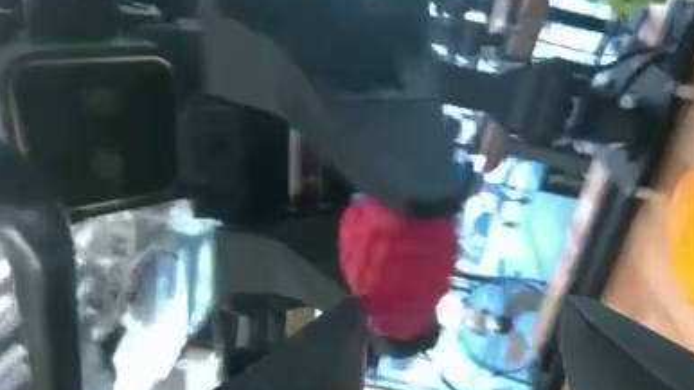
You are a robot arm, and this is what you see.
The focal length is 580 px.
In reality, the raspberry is 0.021 meters wide.
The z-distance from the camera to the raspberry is 0.102 meters.
